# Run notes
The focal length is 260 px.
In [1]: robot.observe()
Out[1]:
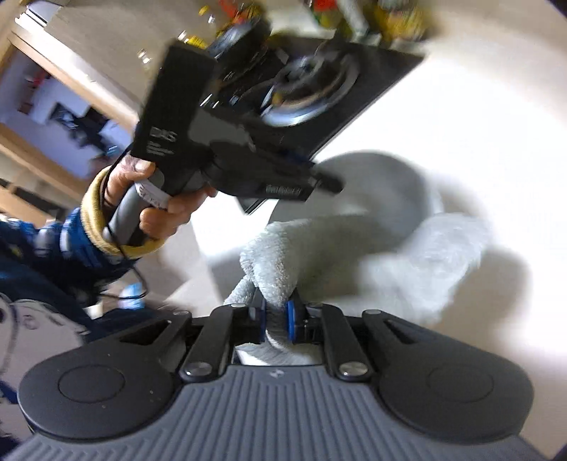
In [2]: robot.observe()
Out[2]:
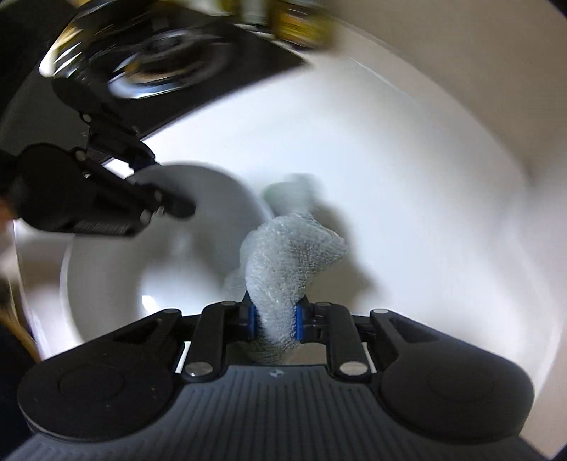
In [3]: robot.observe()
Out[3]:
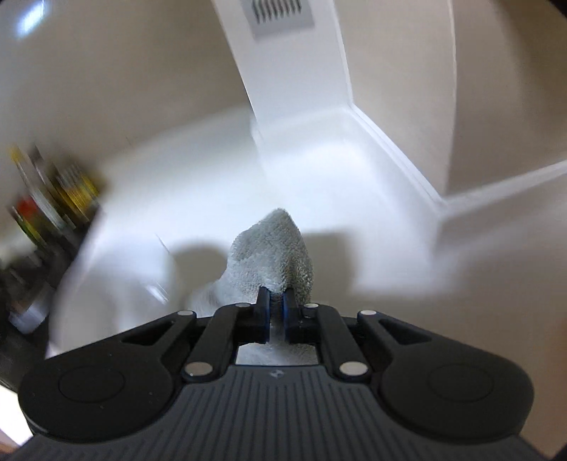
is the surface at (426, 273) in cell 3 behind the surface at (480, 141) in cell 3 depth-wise Yes
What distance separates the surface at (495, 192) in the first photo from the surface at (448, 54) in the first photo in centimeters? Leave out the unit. 29.5
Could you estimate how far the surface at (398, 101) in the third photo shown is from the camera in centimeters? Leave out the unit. 21.6
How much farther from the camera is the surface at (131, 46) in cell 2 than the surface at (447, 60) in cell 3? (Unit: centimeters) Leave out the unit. 29.9
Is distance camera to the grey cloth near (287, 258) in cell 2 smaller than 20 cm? Yes
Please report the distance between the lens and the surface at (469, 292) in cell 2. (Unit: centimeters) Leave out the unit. 25.2
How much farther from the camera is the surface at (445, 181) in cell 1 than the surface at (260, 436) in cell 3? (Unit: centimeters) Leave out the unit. 21.5
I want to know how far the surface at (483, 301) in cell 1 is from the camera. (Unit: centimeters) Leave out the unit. 18.4
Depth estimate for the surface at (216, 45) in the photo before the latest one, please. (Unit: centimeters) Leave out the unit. 39.2
